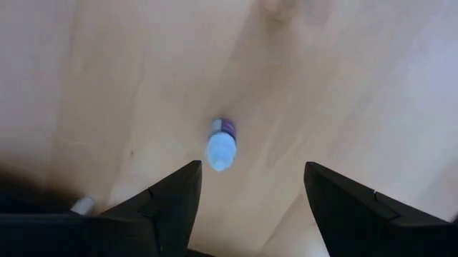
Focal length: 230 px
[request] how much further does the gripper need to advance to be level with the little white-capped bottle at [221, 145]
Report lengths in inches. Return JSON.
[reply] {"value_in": 1.1}
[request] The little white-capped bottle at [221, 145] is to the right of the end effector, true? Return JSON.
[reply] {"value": false}
